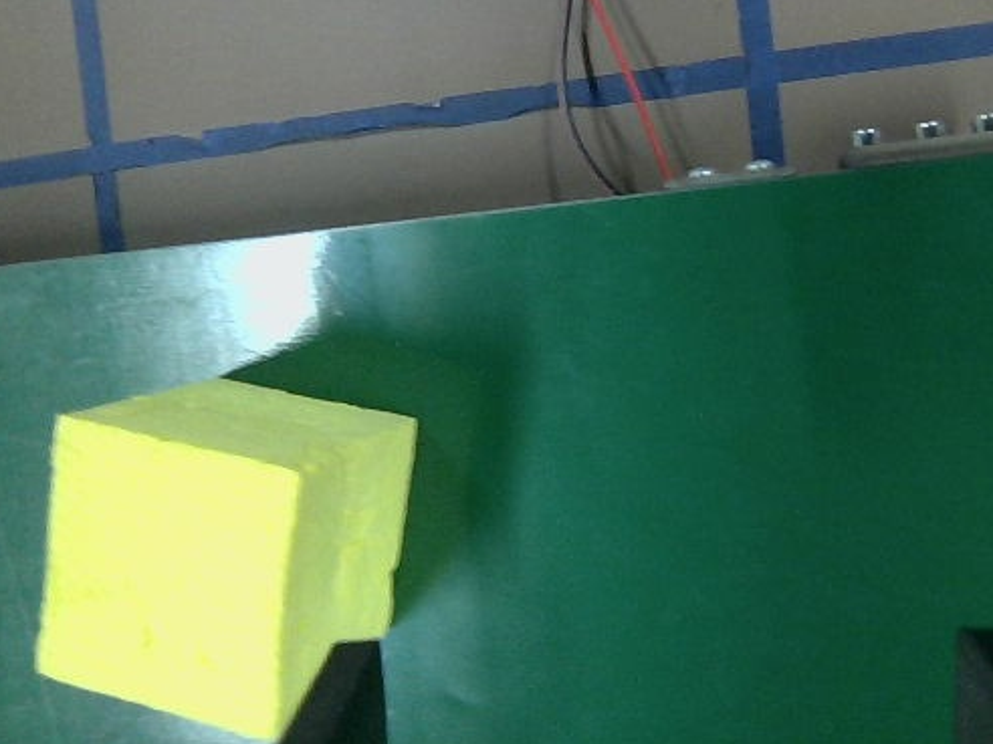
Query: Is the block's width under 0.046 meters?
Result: No.
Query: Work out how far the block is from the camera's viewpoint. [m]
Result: 0.204 meters.
